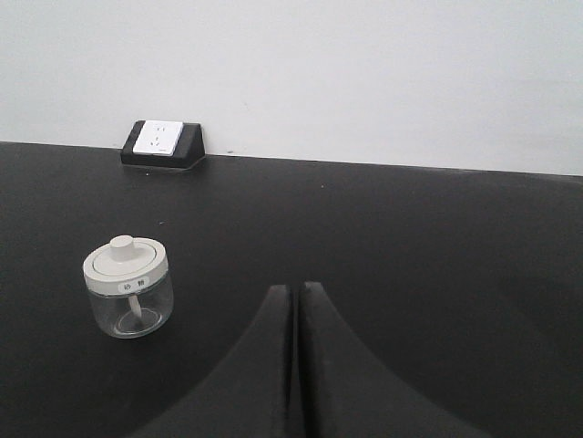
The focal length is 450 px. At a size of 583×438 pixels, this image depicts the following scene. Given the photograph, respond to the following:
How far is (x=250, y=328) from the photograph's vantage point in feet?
0.298

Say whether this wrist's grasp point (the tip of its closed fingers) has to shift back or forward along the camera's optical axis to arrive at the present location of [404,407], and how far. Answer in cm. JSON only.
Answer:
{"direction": "back", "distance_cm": 5.4}

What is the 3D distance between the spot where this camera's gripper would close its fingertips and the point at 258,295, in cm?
42.2

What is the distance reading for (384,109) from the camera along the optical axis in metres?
0.844

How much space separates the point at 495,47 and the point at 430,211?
30.0cm

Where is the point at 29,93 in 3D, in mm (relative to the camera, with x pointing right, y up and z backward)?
(-584, 245, -1017)

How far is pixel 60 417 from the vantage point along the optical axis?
0.391 metres

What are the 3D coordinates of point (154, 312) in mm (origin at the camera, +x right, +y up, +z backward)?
(-140, -112, -464)

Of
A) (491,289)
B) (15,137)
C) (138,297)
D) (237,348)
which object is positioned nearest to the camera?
(237,348)

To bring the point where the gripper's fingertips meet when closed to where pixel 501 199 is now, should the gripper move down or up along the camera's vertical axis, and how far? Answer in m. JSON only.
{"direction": "up", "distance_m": 0.037}

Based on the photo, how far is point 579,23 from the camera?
28.16 inches

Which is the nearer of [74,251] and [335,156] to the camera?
[74,251]

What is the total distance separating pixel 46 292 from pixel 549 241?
659mm

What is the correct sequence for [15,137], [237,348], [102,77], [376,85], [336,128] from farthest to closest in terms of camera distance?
1. [15,137]
2. [102,77]
3. [336,128]
4. [376,85]
5. [237,348]

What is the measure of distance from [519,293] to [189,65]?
27.80 inches

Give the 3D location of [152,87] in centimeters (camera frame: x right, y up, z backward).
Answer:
(-28.7, 24.1, -93.9)

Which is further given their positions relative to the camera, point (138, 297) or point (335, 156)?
point (335, 156)

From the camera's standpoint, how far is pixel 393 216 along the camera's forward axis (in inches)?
27.48

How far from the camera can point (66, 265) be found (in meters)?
0.602

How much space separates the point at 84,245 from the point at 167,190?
0.640 feet

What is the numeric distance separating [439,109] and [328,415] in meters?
0.828

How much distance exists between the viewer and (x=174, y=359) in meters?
0.448

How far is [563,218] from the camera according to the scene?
682 millimetres

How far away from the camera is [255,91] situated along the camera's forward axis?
2.917ft

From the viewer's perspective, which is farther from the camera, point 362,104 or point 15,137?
point 15,137

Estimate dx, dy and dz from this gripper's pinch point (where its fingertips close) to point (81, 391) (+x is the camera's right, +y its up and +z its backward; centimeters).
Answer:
(-19.2, -14.1, -29.5)

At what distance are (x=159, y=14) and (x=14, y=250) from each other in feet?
1.647
